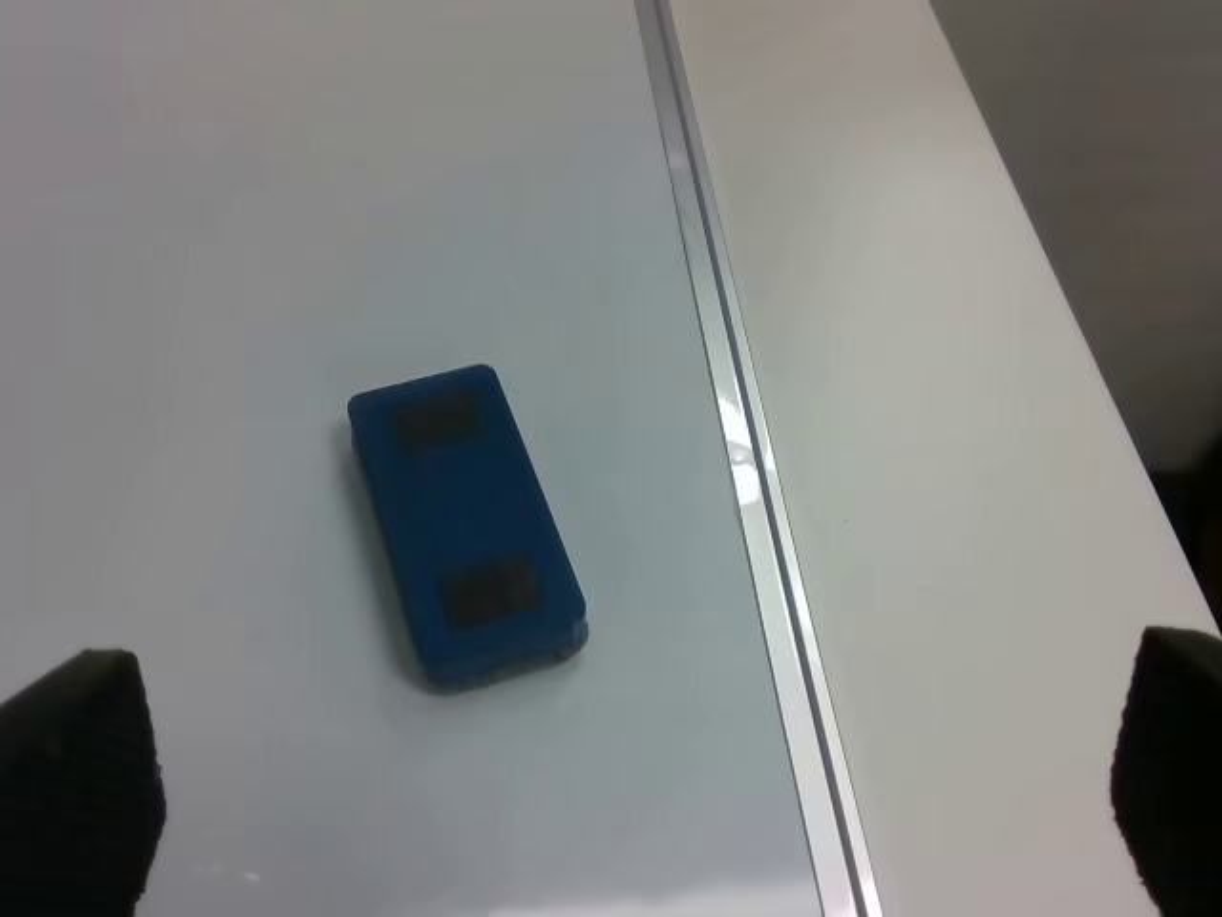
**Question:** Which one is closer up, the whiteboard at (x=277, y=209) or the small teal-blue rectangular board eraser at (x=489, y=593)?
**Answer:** The small teal-blue rectangular board eraser, I think.

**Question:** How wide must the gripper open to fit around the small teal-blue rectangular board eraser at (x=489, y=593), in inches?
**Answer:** 2 inches or so.

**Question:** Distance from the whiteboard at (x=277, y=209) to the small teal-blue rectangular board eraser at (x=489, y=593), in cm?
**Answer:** My estimate is 22 centimeters.

